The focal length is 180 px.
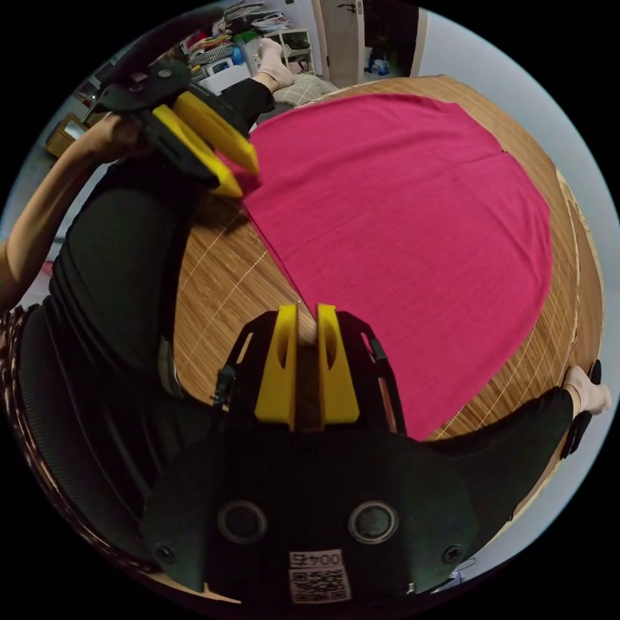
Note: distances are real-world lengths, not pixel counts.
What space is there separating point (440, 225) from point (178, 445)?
1.616ft

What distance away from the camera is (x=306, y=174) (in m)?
0.240

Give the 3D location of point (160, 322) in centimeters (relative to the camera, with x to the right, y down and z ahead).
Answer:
(-26.6, 1.3, 26.4)

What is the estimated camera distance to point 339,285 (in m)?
0.233

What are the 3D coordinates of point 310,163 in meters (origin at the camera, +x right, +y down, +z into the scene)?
(0.007, -0.254, 0.239)

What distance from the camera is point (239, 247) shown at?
25.8 centimetres

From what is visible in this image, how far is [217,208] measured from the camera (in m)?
0.266

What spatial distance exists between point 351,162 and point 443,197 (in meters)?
0.165

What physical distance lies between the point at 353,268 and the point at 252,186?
0.220m

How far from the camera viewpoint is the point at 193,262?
0.273m

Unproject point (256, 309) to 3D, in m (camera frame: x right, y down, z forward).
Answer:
(-0.073, -0.009, 0.254)

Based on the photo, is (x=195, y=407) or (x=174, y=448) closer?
(x=174, y=448)

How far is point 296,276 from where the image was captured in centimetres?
24.3

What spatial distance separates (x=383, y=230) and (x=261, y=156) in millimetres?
265

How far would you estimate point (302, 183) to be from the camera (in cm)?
24.1

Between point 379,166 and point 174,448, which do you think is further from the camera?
point 379,166

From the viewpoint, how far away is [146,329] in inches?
8.58

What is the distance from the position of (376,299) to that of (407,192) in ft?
0.602

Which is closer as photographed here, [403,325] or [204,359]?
[403,325]

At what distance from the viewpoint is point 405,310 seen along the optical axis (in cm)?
22.0

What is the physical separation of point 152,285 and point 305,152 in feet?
1.125
